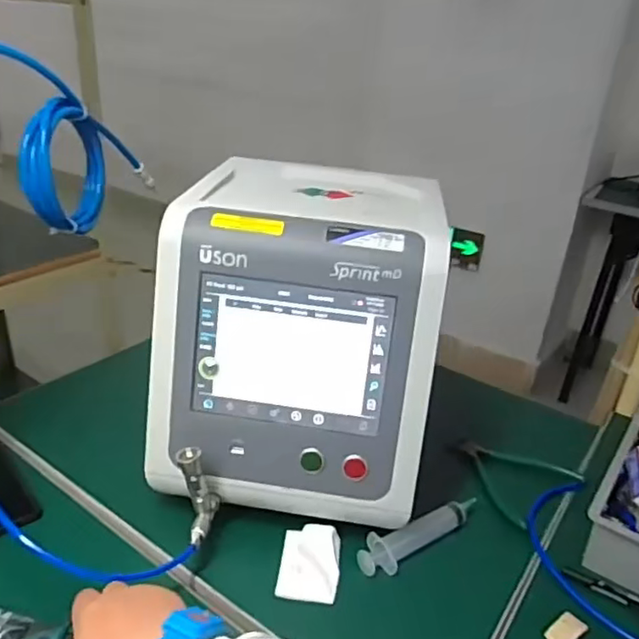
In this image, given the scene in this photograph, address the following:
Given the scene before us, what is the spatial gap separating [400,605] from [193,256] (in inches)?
14.30

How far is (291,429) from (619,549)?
314 mm

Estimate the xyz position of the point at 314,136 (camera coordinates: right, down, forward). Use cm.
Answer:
(-1.2, -48.1, 160.8)

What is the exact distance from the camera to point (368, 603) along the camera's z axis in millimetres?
544

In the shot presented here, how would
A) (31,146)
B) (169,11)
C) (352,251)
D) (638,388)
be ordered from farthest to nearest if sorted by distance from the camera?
(169,11)
(638,388)
(31,146)
(352,251)

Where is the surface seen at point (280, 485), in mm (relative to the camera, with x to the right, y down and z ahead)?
(-36, 153, 563)

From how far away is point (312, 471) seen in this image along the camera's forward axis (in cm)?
55.7

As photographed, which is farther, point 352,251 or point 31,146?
point 31,146

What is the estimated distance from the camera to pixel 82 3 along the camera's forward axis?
1.130m

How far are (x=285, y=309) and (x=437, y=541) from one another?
0.271 m

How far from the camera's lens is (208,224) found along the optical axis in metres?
0.533

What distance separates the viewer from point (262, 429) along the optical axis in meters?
0.558

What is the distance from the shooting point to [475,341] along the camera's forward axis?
2.136 m

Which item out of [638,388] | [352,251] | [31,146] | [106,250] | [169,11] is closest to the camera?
[352,251]

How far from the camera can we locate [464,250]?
6.722 ft

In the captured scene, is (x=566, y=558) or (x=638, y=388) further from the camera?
(x=638, y=388)

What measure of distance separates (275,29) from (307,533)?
1337mm

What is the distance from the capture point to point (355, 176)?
0.697 meters

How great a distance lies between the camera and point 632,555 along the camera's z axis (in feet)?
1.778

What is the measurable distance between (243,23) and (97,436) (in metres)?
1.193

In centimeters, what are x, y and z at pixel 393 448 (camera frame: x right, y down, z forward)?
(6.6, 11.6, 54.7)

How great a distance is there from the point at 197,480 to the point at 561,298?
2085 millimetres

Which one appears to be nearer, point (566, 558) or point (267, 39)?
point (566, 558)
